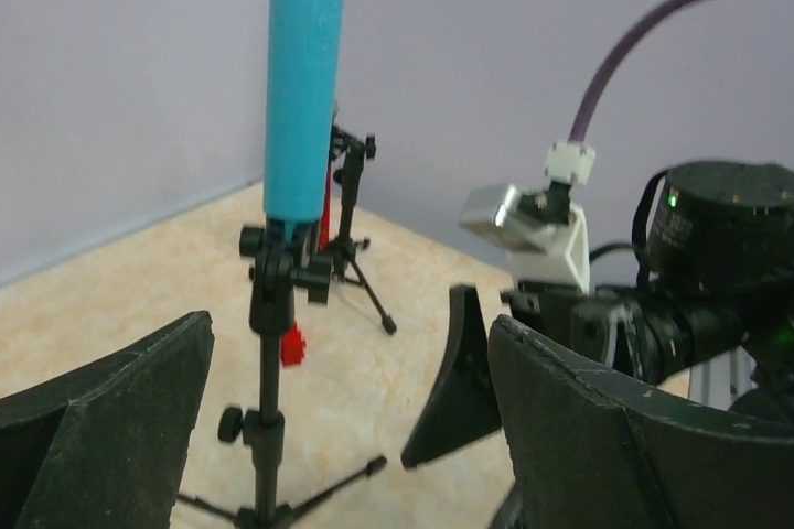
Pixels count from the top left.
[request] Project the fingertip-to-black tripod stand at pixel (277, 272) vector onto the approach axis: how long is it? Roughly is fine.
[reply] Something like 2 inches.
[request] State whether the black tripod stand at pixel (277, 272) appears left or right of the gripper.
[reply] I'd say left.
